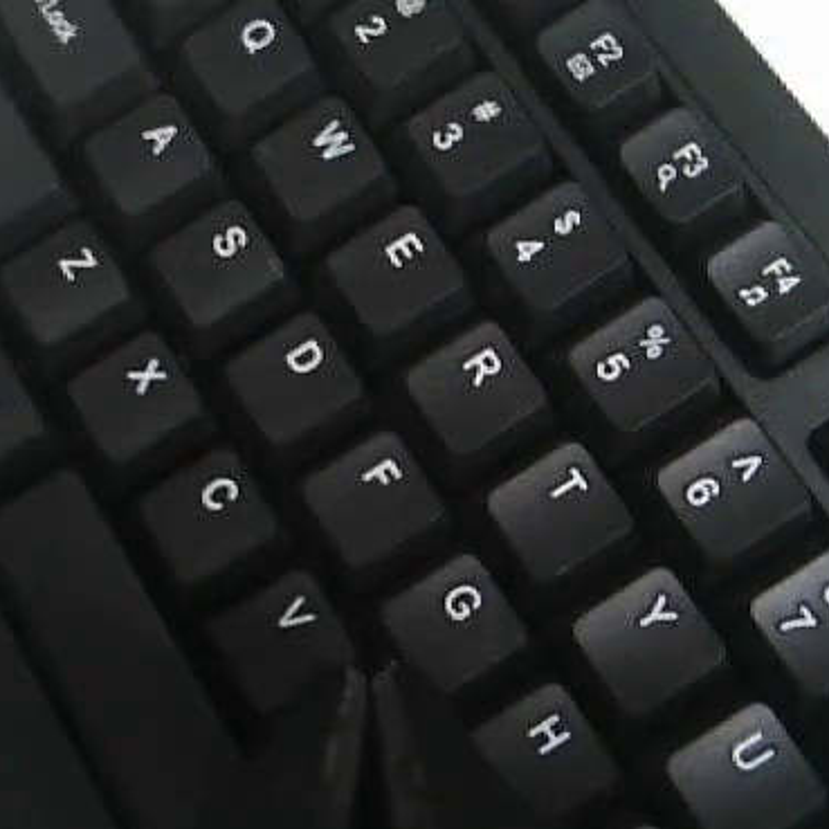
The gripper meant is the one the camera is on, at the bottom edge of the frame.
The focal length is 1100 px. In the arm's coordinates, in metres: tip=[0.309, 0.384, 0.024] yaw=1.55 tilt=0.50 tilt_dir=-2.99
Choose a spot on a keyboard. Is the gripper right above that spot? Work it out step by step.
Keyboard: at (212, 353)
Spot straight below the gripper: (374, 788)
Gap right in the image ≈ -0.022 m
Gap up in the image ≈ 0.056 m
Image right, in the arm's axes = (cos(yaw), sin(yaw)) = (cos(1.55), sin(1.55)) = (0.021, 1.000)
Image up, in the arm's axes = (-sin(yaw), cos(yaw)) = (-1.000, 0.021)
Move = gap right × image right + gap up × image up = -0.022 × (0.021, 1.000) + 0.056 × (-1.000, 0.021) = (-0.056, -0.021) m
Target = tip + move = (0.309, 0.384) + (-0.056, -0.021) = (0.253, 0.363) m
Distance to move = √((-0.056)² + (-0.021)²) = 0.060 m
Lined up (within 0.02 m)? 0.060 ≥ 0.02, so no
